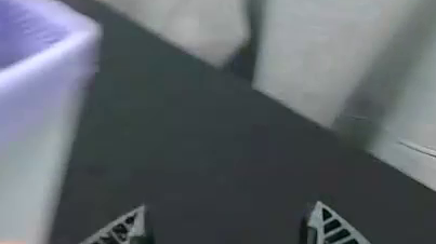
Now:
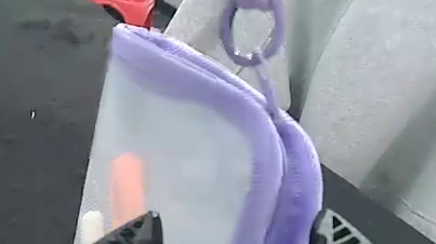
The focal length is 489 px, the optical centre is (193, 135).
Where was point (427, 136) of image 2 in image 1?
[412, 52]
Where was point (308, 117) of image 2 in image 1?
[270, 47]
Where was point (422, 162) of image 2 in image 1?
[407, 84]
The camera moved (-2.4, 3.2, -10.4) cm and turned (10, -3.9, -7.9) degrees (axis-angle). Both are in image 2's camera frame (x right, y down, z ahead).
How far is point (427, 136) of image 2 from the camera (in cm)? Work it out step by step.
Same point in image 1: (412, 52)
Lens distortion: small
With the camera's turn undone = (412, 52) rotated by (-10, 3.9, 7.9) degrees = (455, 170)
Disparity in y = 170 - 136 = 34 px
Pixels from centre = 170 - 135 = 35 px
Depth = (focal length × move down - pixels from centre × move ahead) / disparity = (489 × 3.2 - 35 × (-10.4)) / 34 = (1564.8 - (-364)) / 34 = 1928.8 / 34 = 56.7 cm
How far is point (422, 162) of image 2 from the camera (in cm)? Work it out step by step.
Same point in image 1: (407, 84)
Lens distortion: small
With the camera's turn undone = (407, 84) rotated by (-10, 3.9, 7.9) degrees = (448, 202)
Disparity in y = 202 - 162 = 40 px
Pixels from centre = 202 - 135 = 67 px
Depth = (focal length × move down - pixels from centre × move ahead) / disparity = (489 × 3.2 - 67 × (-10.4)) / 40 = (1564.8 - (-696.8)) / 40 = 2261.6 / 40 = 56.5 cm
